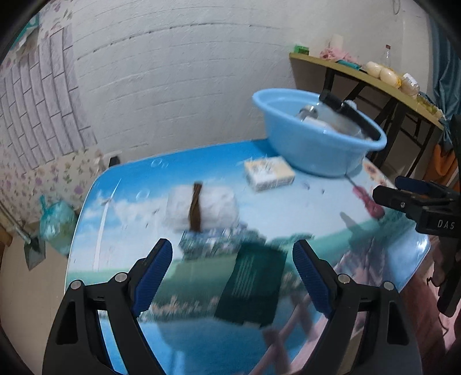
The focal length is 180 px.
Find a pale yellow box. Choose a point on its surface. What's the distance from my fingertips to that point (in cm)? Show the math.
Where the fingertips would meet: at (231, 238), depth: about 13.1 cm
Pale yellow box: at (269, 173), depth: about 23.9 cm
Ahead = object depth - fingertip depth = 23.9 - 13.1 = 10.8 cm
Right of the fingertips: about 5.3 cm
Down from the fingertips: about -6.1 cm
Total distance = sqrt(ahead^2 + right^2 + down^2) = sqrt(10.8^2 + 5.3^2 + (-6.1)^2) = 13.5 cm
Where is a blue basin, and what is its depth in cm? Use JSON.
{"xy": [314, 147], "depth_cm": 22.0}
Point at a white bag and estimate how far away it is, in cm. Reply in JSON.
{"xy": [207, 208], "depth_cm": 19.0}
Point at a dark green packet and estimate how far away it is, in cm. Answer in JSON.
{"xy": [251, 288], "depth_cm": 14.3}
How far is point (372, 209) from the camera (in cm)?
21.7
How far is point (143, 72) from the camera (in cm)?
48.4
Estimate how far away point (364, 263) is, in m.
0.157
